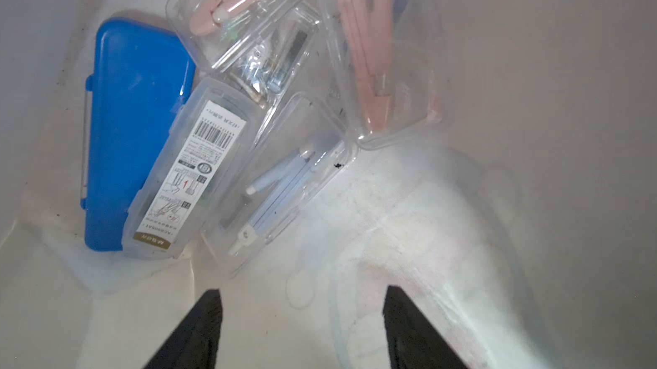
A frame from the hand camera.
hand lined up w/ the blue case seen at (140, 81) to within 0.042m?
no

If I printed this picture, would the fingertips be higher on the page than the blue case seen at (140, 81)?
no

